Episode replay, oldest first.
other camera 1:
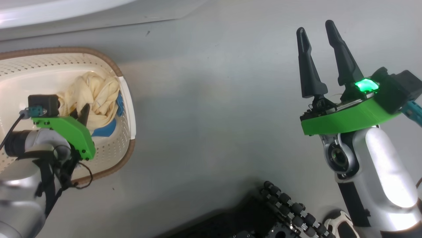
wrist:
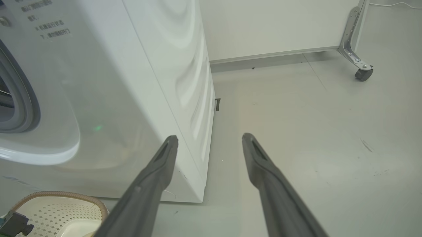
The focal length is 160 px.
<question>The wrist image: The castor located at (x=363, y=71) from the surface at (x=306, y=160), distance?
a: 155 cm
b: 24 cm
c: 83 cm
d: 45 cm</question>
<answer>d</answer>
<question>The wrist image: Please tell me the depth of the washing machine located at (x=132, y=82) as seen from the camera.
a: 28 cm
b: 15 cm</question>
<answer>b</answer>
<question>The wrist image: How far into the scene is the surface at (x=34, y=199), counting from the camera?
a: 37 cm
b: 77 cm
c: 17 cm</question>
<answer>a</answer>
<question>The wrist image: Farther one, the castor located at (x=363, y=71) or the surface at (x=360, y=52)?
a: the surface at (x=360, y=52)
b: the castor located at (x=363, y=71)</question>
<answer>a</answer>
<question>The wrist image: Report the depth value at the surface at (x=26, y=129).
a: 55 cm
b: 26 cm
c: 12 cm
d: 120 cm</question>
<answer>b</answer>
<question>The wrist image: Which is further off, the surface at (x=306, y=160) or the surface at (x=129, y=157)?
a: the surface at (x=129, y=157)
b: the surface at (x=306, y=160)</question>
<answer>b</answer>
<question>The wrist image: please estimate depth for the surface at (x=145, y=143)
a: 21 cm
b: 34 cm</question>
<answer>a</answer>
